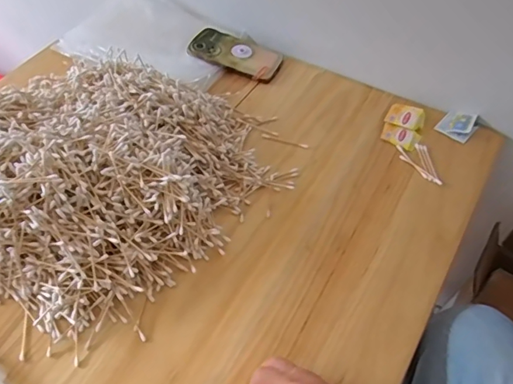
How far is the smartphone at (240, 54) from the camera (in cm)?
80.2
